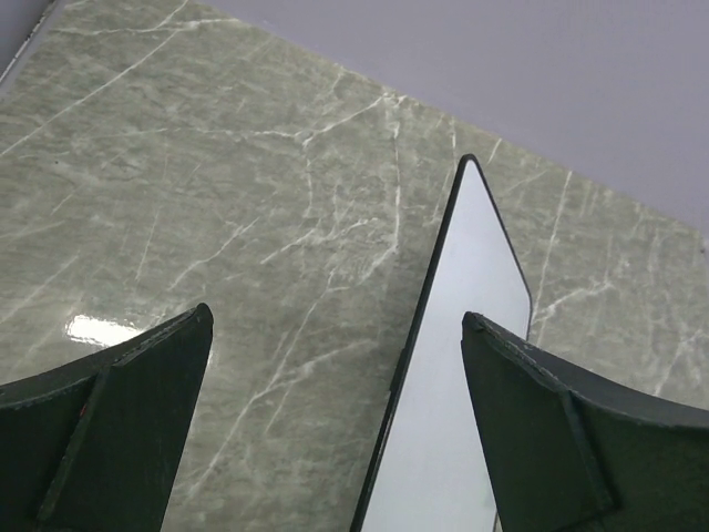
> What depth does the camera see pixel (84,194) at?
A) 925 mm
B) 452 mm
B
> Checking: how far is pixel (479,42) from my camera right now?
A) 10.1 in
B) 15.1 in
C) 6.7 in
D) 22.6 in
D
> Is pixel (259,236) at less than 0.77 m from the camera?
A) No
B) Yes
B
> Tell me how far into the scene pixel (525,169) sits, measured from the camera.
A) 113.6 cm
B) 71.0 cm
B
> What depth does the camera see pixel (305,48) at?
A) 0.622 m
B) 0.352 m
A
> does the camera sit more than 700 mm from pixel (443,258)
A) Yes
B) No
B
